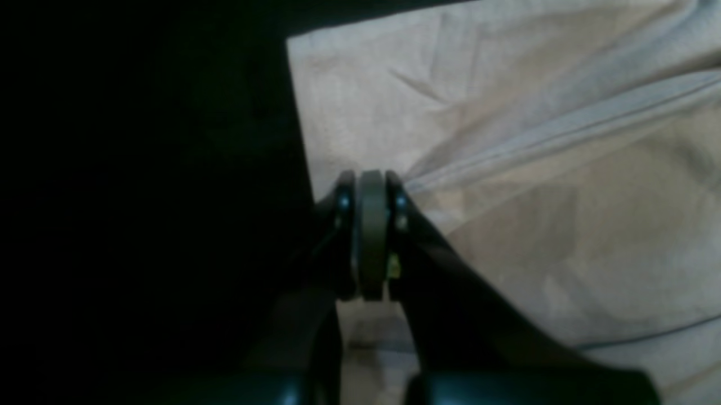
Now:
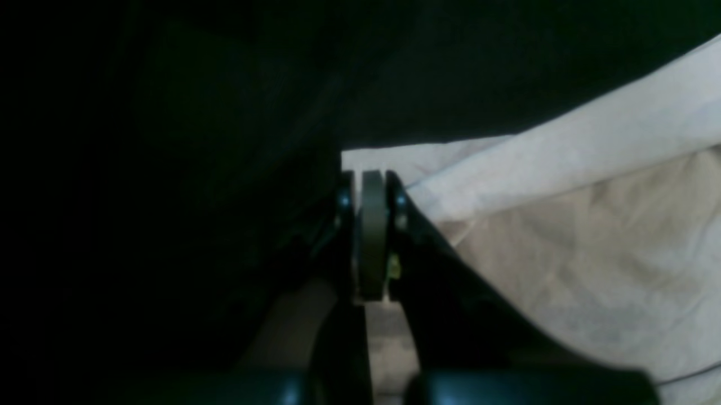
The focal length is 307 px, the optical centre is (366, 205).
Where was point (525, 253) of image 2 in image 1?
[542, 141]
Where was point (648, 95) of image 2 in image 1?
out of view
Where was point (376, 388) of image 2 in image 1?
[343, 338]
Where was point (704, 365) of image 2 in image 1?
out of view
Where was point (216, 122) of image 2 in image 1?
out of view
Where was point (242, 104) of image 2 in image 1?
out of view
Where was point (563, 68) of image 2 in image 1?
out of view
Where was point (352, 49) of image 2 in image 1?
out of view
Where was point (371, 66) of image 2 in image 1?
out of view
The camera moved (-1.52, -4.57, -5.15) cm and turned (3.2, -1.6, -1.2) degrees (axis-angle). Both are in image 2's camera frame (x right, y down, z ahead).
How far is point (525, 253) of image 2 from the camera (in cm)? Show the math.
Match in image 1: (542, 141)
Lens distortion: small
With the camera's turn undone = (542, 141) rotated by (-3.2, 1.6, 1.2) degrees = (553, 162)
Shift in y = 162 - 253 = -91 px
Pixels from centre = 162 - 205 = -43 px
Depth = (focal length · move down - pixels from centre · move ahead) / shift = (307 · (-4.57) - (-43) · (-5.15)) / (-91) = (-1402.99 - 221.45) / (-91) = -1624.44 / (-91) = 17.9 cm
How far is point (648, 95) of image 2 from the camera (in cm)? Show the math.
Match in image 1: out of view, so can't triangulate
Estimated depth ≈ 14.8 cm
